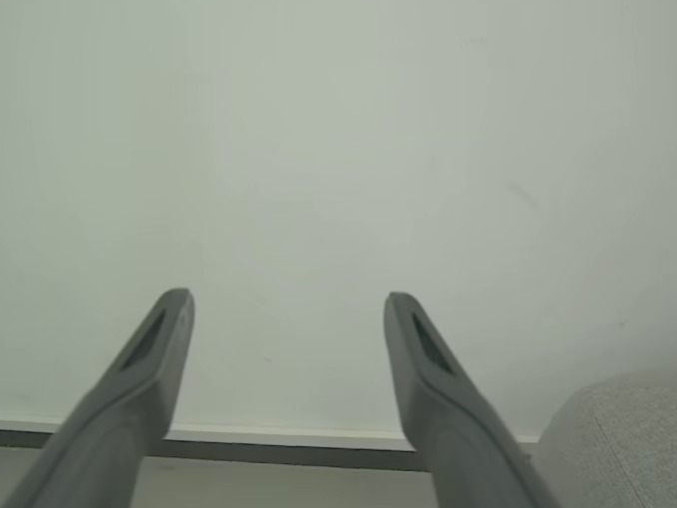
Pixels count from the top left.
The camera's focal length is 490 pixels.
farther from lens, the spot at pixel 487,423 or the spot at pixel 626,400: the spot at pixel 626,400
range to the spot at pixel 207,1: 573 millimeters
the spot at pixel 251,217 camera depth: 662 millimeters
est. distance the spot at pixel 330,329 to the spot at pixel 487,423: 638 millimeters
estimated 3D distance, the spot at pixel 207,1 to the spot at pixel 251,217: 269 millimeters
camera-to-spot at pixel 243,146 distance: 629 millimeters
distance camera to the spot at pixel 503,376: 702 millimeters
